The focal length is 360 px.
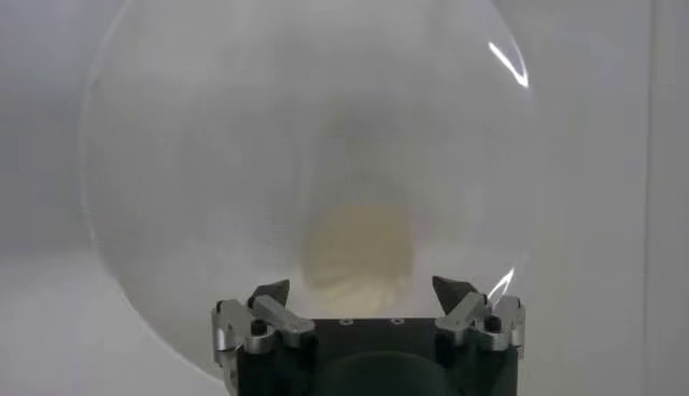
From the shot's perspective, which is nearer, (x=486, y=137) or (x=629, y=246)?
(x=486, y=137)

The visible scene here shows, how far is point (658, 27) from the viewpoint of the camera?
0.33 m

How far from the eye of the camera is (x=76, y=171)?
208 millimetres

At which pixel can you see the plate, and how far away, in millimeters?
(215, 160), 225 millimeters

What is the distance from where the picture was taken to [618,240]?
0.34 meters

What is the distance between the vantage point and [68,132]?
20.6 centimetres

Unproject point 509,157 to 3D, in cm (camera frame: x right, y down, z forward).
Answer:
(13.0, -3.8, 28.2)

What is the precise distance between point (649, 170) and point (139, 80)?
0.44 metres

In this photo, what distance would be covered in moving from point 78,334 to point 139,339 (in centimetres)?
3.4

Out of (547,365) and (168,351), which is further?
(547,365)

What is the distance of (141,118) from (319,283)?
0.15m

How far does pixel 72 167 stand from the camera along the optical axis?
208mm

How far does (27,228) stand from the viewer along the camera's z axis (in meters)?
0.20

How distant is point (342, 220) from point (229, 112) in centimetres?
10.4

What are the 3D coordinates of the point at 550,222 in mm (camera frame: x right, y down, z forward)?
(180, 16, 312)

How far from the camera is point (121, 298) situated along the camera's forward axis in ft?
0.71

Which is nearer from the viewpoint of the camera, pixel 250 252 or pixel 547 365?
pixel 250 252

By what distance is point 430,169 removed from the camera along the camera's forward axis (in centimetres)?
27.2
